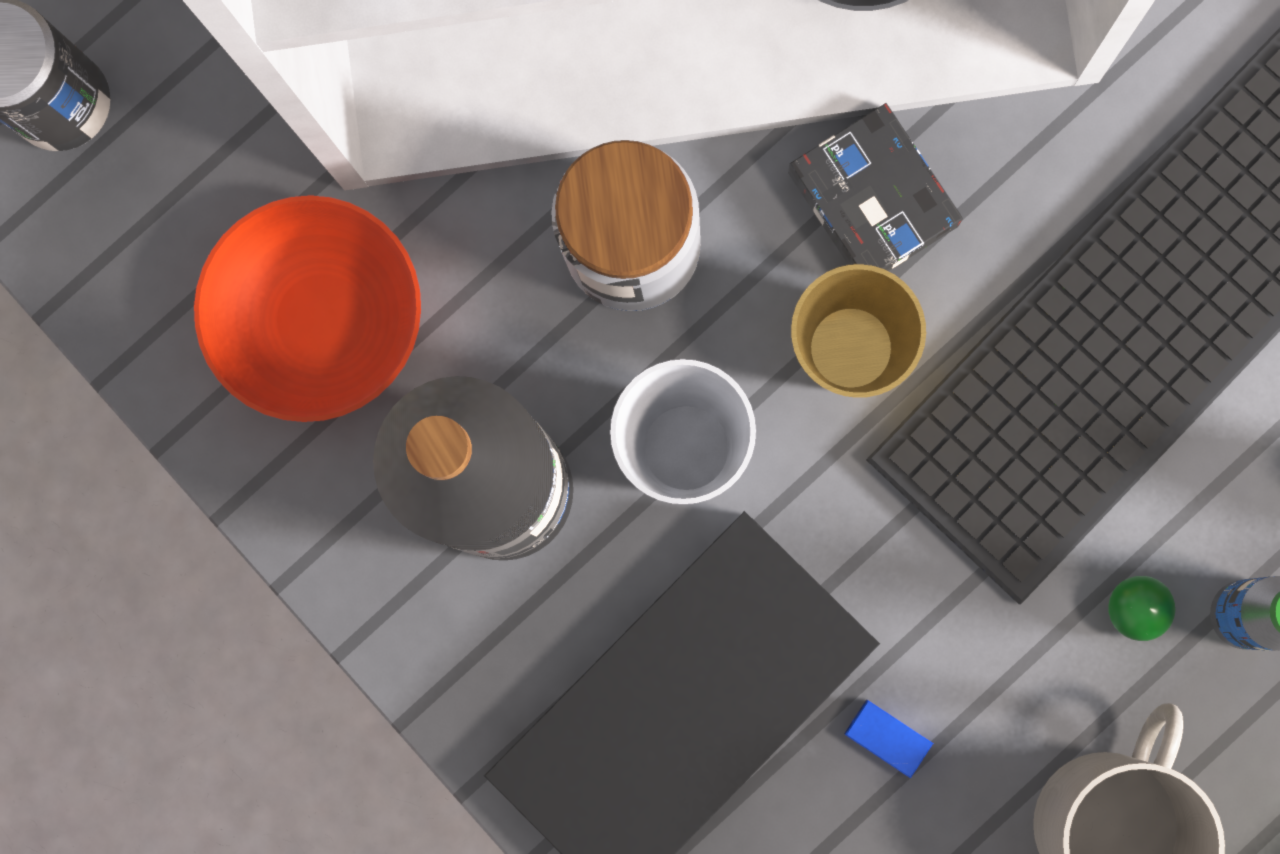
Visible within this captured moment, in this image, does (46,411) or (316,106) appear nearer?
(316,106)

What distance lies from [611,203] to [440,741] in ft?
1.17

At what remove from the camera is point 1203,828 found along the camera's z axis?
120.3cm

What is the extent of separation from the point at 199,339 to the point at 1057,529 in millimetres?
540

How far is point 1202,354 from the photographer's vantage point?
129.1cm

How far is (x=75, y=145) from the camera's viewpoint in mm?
1340

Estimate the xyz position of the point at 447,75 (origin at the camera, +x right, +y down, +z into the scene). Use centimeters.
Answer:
(-12.2, -22.3, 132.8)

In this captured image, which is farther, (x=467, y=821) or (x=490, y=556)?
(x=467, y=821)

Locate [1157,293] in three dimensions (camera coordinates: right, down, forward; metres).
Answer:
(0.322, -0.083, 1.299)

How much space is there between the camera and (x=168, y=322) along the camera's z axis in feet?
4.38

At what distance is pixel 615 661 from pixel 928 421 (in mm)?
244

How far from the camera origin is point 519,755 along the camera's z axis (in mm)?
1265

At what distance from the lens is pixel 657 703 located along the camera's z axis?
4.149ft

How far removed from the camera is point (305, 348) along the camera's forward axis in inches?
52.22

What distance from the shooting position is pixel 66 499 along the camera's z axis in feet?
7.30

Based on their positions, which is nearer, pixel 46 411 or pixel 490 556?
pixel 490 556

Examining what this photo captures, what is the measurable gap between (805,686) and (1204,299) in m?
0.35
